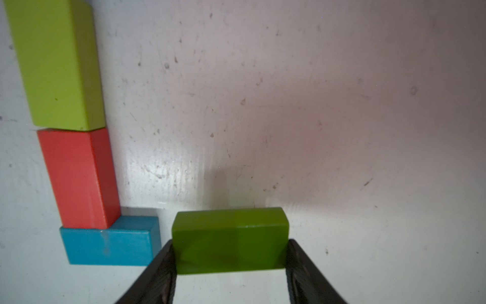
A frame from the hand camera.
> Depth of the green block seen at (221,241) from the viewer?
0.089 m
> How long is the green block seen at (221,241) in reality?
0.061 m
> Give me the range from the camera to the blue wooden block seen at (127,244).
0.117 m
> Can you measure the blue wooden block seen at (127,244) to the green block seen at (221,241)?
0.075 m
